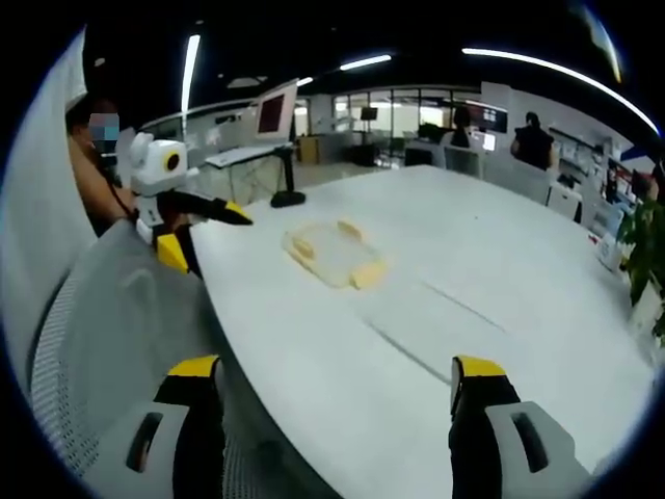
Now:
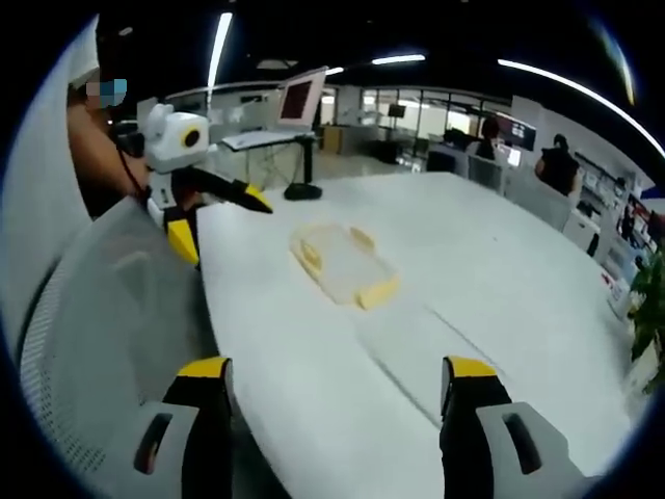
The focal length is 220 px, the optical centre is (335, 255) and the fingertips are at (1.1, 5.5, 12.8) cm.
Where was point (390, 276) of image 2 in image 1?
[381, 259]
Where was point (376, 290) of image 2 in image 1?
[369, 273]
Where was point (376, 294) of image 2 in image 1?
[370, 276]
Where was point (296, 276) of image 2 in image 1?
[291, 270]
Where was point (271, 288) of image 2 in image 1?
[271, 282]
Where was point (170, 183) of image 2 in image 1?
[156, 204]
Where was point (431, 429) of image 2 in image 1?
[438, 385]
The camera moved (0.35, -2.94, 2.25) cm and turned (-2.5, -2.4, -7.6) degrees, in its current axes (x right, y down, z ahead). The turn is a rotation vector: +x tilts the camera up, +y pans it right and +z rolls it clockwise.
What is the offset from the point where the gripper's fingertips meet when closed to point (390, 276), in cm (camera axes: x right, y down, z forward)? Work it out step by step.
Same point in image 1: (381, 259)
Lens distortion: small
Corrected for the turn = (381, 259) rotated by (2.5, 2.4, 7.6) degrees = (390, 256)
Parallax in y = 256 - 276 = -20 px
Pixels from centre = 256 - 255 = 1 px
Depth = (focal length · move down - pixels from centre · move ahead) / parallax = (220 · (-2.94) - 1 · 2.25) / (-20) = (-646.8 - 2.25) / (-20) = -649.05 / (-20) = 32.5 cm
Right of the camera = (x - centre x) · depth / focal length = (390 - 335) · 32.5 / 220 = 8.1 cm
Down from the camera = (y - centre y) · depth / focal length = (276 - 255) · 32.5 / 220 = 3.1 cm
Offset = (right, down, depth) - fingertips = (8.1, 3.1, 32.5) - (1.1, 5.5, 12.8) = (7.0, -2.4, 19.7) cm
Between the fingers? no
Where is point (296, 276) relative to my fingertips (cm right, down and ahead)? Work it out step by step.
Same point in image 1: (291, 270)
Lens distortion: small
Corrected for the turn = (291, 270) rotated by (2.5, 2.4, 7.6) degrees = (300, 255)
Parallax in y = 255 - 276 = -21 px
Pixels from centre = 255 - 255 = 0 px
Depth = (focal length · move down - pixels from centre · move ahead) / parallax = (220 · (-2.94) - 0 · 2.25) / (-21) = (-646.8 - 0) / (-21) = -646.8 / (-21) = 30.8 cm
Right of the camera = (x - centre x) · depth / focal length = (296 - 335) · 30.8 / 220 = -5.5 cm
Down from the camera = (y - centre y) · depth / focal length = (276 - 255) · 30.8 / 220 = 2.9 cm
Offset = (right, down, depth) - fingertips = (-5.5, 2.9, 30.8) - (1.1, 5.5, 12.8) = (-6.6, -2.6, 18.0) cm
Between the fingers? no
